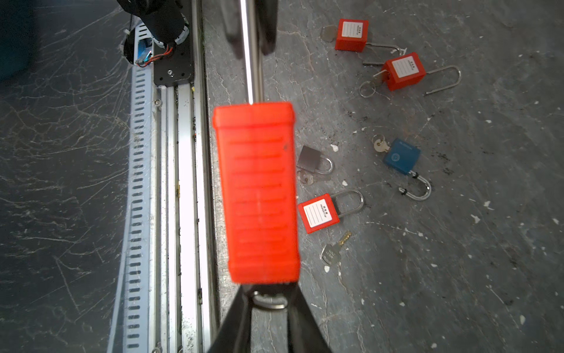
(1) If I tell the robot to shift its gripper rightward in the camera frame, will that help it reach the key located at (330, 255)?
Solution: yes
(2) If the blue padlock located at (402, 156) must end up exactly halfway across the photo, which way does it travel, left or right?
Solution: left
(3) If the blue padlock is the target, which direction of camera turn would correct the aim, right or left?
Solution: right
